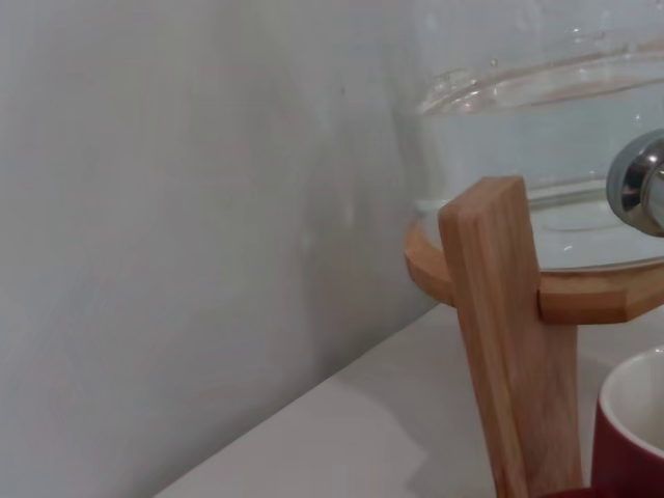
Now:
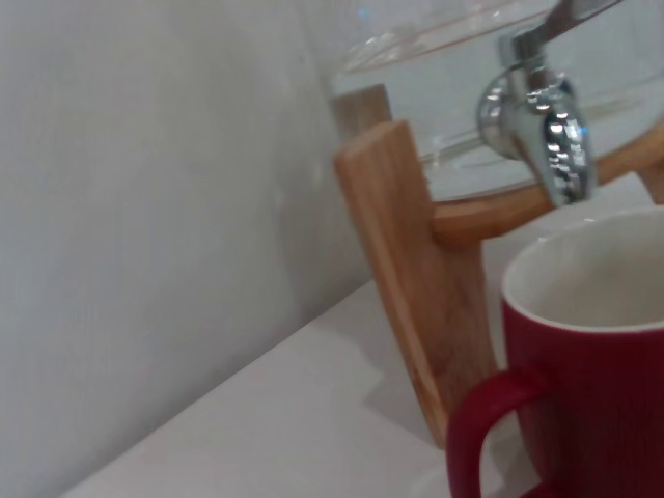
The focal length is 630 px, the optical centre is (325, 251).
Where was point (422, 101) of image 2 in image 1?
[528, 153]
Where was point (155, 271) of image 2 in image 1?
[170, 313]
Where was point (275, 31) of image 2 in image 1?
[321, 57]
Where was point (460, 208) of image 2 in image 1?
[573, 283]
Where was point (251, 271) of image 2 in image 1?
[272, 317]
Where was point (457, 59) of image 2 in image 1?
[585, 111]
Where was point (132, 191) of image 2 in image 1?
[154, 222]
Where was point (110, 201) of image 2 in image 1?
[129, 232]
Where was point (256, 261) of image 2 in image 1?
[278, 307]
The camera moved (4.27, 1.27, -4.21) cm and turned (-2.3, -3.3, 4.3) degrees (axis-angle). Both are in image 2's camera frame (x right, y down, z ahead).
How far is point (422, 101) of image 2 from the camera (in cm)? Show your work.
In image 1: (528, 153)
Lens distortion: small
With the camera's turn undone = (528, 153) rotated by (2.3, 3.3, -4.3) degrees = (561, 108)
Shift in x = 561 - 422 = 139 px
Pixels from centre = 561 - 325 = 236 px
Depth = (focal length · move right - pixels from centre · move ahead) / shift = (630 · 4.27 - 236 · (-4.21)) / 139 = (2690.1 - (-993.56)) / 139 = 3683.66 / 139 = 26.5 cm
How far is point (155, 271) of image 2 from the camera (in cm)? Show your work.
In image 1: (170, 313)
Lens distortion: small
With the camera's turn undone = (170, 313) rotated by (2.3, 3.3, -4.3) degrees = (212, 297)
Shift in x = 212 - 155 = 57 px
Pixels from centre = 212 - 325 = -113 px
Depth = (focal length · move right - pixels from centre · move ahead) / shift = (630 · 4.27 - (-113) · (-4.21)) / 57 = (2690.1 - 475.73) / 57 = 2214.37 / 57 = 38.8 cm
